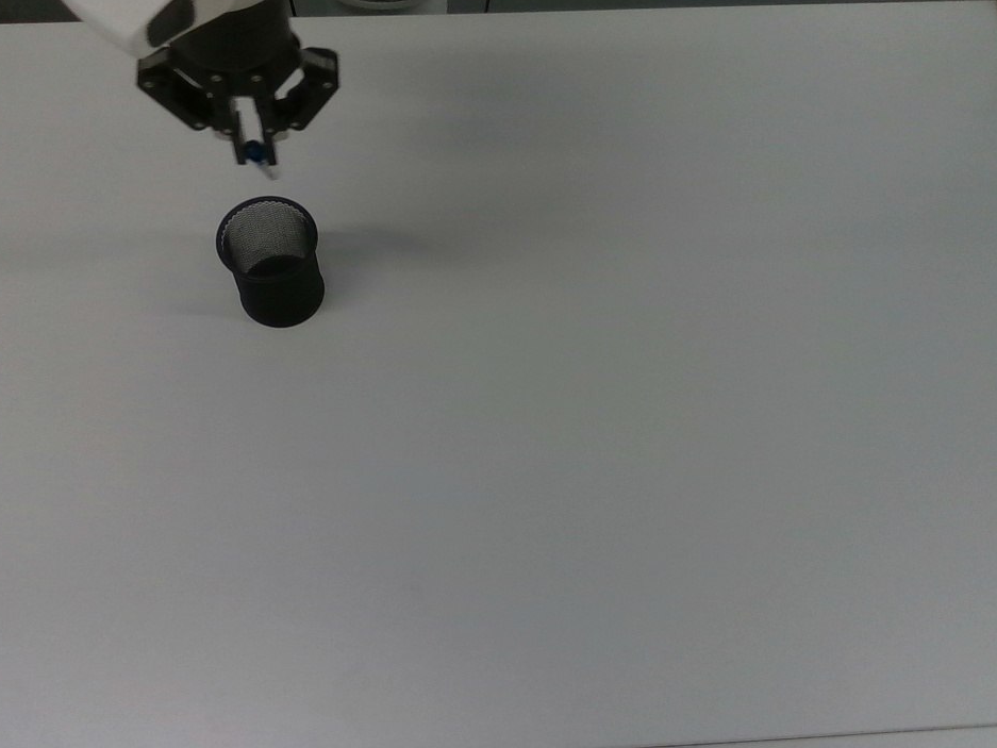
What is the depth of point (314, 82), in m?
0.628
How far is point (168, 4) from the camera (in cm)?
48.8
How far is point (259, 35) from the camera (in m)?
0.556
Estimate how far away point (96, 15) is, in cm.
48.7
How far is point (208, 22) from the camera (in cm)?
53.6
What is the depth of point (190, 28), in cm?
54.5
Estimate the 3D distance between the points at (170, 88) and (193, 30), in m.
0.083
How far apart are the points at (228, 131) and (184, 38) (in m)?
0.108
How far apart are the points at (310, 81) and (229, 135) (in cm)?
8.4
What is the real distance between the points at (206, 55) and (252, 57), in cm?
2.6
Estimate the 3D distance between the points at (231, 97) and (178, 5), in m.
0.141
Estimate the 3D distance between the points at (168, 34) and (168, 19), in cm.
0.9
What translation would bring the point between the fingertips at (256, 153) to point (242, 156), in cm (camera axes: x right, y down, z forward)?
-0.8, 0.5, -1.2
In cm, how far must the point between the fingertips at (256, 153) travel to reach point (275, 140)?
3.0
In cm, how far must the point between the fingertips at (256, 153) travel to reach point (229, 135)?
3.4
